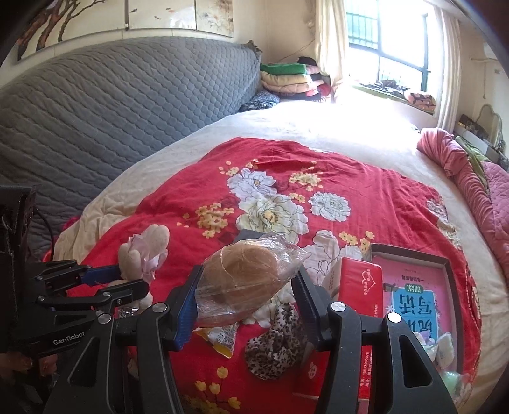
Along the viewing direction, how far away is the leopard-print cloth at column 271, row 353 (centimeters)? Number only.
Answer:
20.5
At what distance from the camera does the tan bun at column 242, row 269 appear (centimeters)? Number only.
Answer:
10.0
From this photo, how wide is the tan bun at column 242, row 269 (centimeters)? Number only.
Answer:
3.5
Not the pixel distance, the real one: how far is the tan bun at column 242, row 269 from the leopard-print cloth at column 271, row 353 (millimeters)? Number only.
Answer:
180
